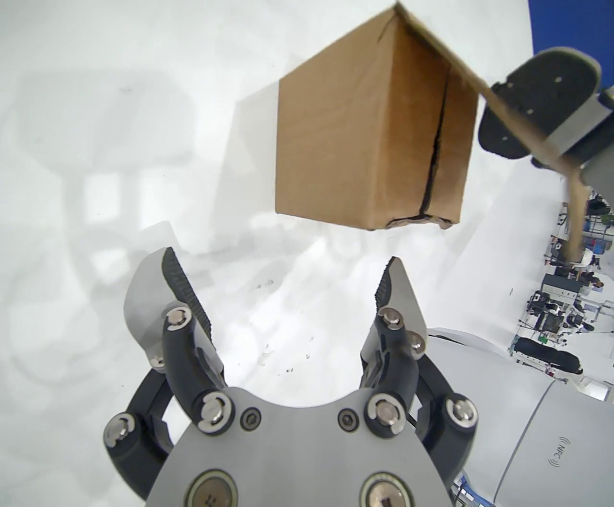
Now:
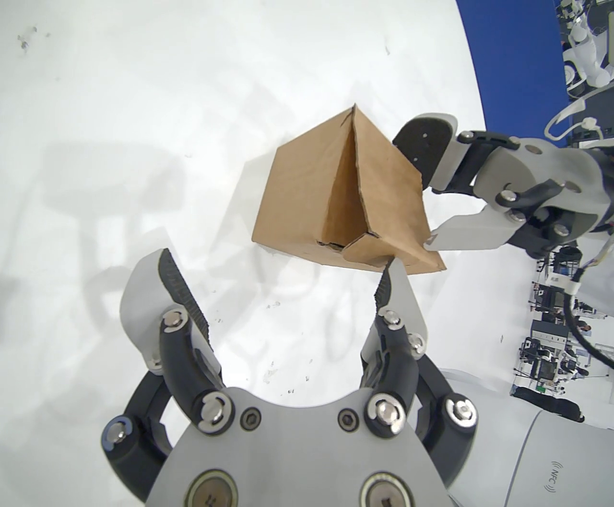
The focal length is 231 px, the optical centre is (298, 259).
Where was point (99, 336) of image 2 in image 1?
[51, 336]
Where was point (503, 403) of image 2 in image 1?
[512, 372]
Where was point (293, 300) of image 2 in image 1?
[290, 275]
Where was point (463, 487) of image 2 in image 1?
hidden
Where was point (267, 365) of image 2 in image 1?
[262, 347]
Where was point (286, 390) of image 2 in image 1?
[284, 369]
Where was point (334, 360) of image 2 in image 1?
[338, 334]
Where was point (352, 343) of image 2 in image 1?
[358, 313]
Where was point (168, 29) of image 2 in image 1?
out of view
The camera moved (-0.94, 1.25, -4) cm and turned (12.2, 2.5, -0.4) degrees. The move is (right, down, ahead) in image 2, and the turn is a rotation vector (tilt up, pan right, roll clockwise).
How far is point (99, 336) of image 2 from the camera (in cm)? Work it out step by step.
In image 1: (51, 336)
Lens distortion: too large to triangulate
Depth by eye ≈ 12.9 cm
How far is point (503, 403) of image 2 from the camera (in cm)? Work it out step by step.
In image 1: (512, 372)
Lens distortion: too large to triangulate
Depth by eye ≈ 33.5 cm
